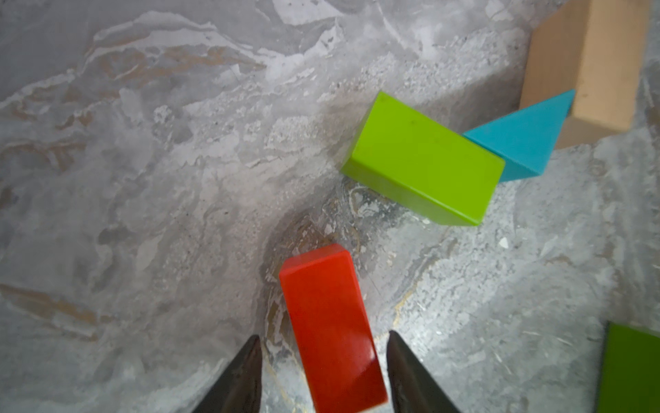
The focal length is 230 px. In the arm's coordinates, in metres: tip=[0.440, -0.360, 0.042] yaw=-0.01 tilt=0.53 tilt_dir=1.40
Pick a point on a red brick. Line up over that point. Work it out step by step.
Red brick: pixel (321, 285)
Going straight down, the gripper lands at: (324, 342)
Error right in the picture ≈ -0.001 m
Error up in the picture ≈ 0.024 m
Picture right, in the arm's axes = (cos(yaw), sin(yaw)) = (cos(-0.01), sin(-0.01)) = (1.000, -0.010)
Picture up, in the arm's axes = (-sin(yaw), cos(yaw)) = (0.010, 1.000)
Move = error right × picture right + error up × picture up = -0.001 × (1.000, -0.010) + 0.024 × (0.010, 1.000) = (-0.001, 0.024) m
Goal = tip + move = (0.440, -0.360) + (-0.001, 0.024) = (0.439, -0.336) m
Length of the move = √((-0.001)² + 0.024²) = 0.024 m
Lined up already (within 0.02 m)? 0.024 ≥ 0.02, so no
